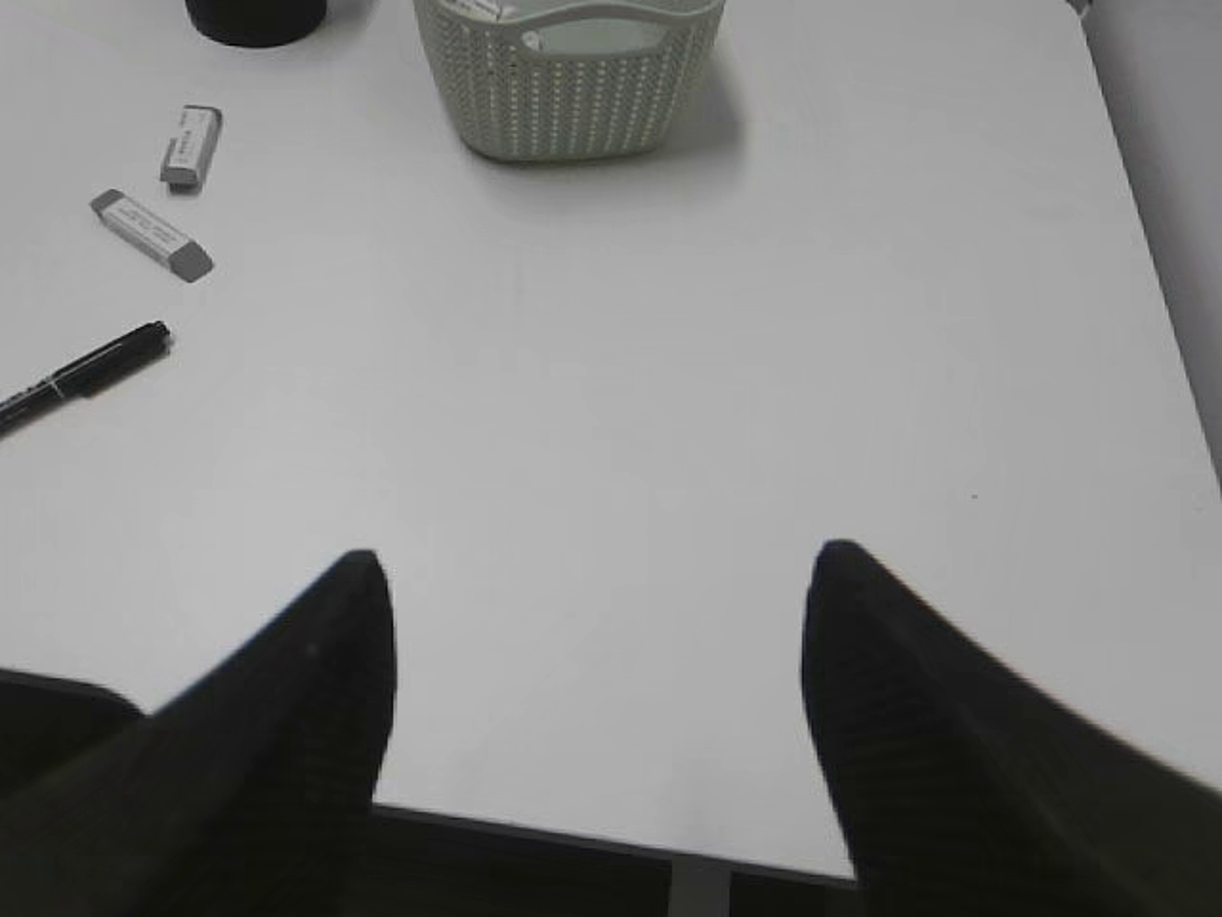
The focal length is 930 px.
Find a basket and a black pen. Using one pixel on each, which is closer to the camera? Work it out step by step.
Basket: pixel (545, 81), depth ≈ 44.2 cm
Black pen: pixel (142, 344), depth ≈ 39.7 cm
Depths: 39.7 < 44.2
Answer: black pen
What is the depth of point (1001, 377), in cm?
44.0
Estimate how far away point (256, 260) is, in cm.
43.9
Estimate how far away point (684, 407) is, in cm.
41.3
